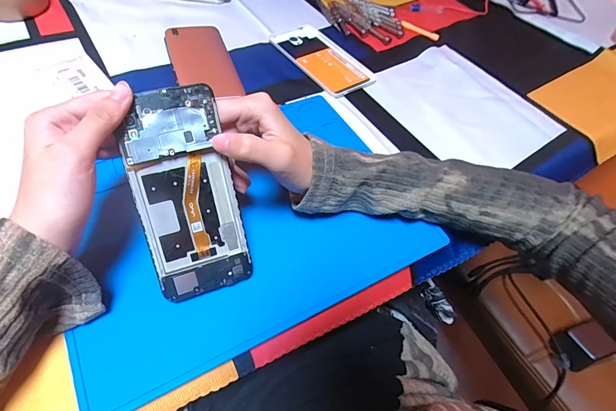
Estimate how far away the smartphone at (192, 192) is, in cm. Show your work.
Edge pixels: (159, 89), (204, 293)
Actual size across the line of sight ~ 15.2 cm
Size in pixels = sqrt((204 - 159)**2 + (293 - 89)**2) = 209 px
Focal length ~ 350 px
Depth = focal length * actual size / size in pixels = 350 * 15.2 / 209 = 25.5 cm
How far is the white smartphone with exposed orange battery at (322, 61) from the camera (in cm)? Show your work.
Edge pixels: (270, 37), (375, 80)
Actual size across the line of sight ~ 15.5 cm
Size in pixels = sqrt((375 - 270)**2 + (80 - 37)**2) = 113 px
Depth = focal length * actual size / size in pixels = 350 * 15.5 / 113 = 48.0 cm
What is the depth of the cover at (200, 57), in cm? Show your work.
Edge pixels: (165, 31), (245, 94)
Actual size across the line of sight ~ 13.1 cm
Size in pixels = sqrt((245 - 165)**2 + (94 - 31)**2) = 102 px
Depth = focal length * actual size / size in pixels = 350 * 13.1 / 102 = 45.0 cm
